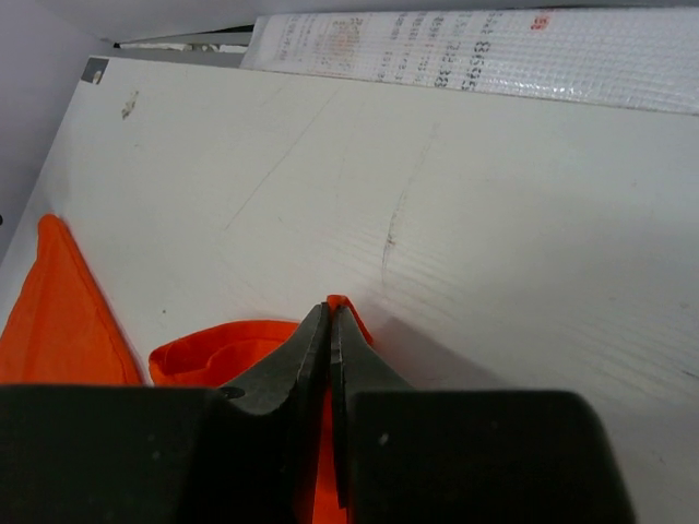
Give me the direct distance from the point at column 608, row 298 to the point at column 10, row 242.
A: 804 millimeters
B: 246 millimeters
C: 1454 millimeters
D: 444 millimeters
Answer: A
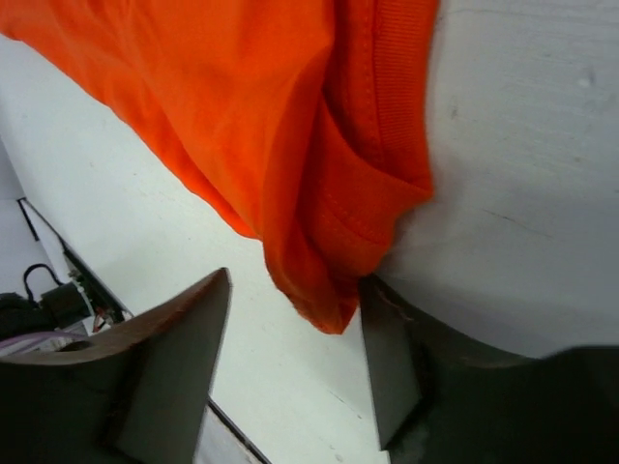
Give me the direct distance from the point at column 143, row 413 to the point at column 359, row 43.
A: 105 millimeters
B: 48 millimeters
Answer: A
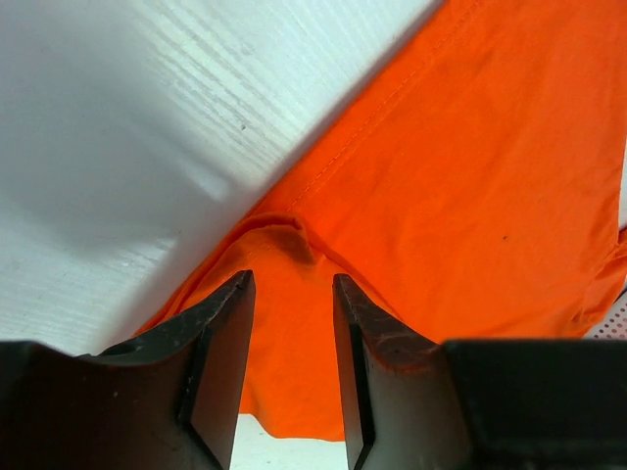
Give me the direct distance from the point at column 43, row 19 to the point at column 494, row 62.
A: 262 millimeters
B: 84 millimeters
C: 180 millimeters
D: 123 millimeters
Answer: C
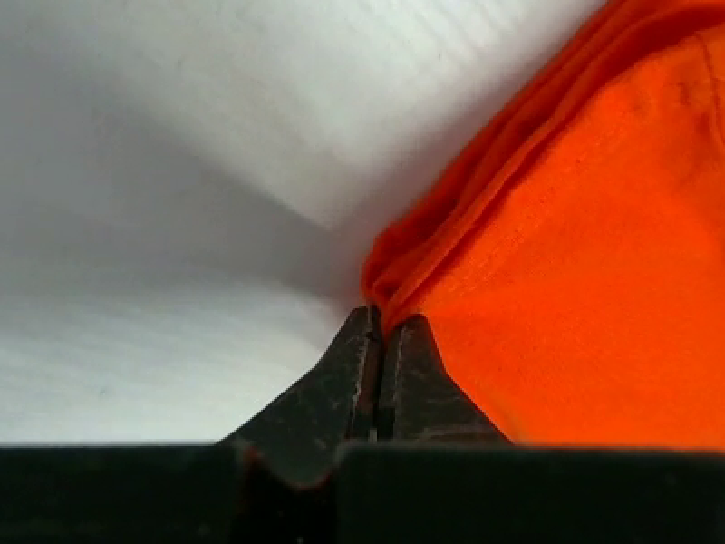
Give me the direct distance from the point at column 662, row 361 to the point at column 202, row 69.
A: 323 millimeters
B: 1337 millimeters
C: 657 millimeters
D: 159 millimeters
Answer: D
